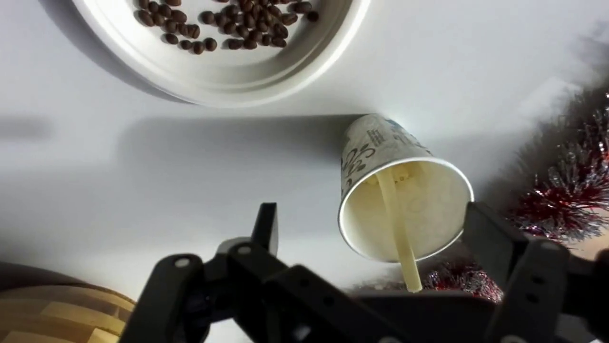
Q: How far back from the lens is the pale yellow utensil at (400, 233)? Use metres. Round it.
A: About 0.26 m.
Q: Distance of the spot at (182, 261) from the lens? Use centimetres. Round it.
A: Around 11 cm.
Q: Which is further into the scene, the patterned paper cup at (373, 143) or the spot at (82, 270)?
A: I'd go with the spot at (82, 270).
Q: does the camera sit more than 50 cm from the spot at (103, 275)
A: No
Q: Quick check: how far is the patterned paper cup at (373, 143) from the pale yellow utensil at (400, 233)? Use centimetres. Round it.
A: I'd say 7 cm.
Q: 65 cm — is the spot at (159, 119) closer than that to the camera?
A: Yes
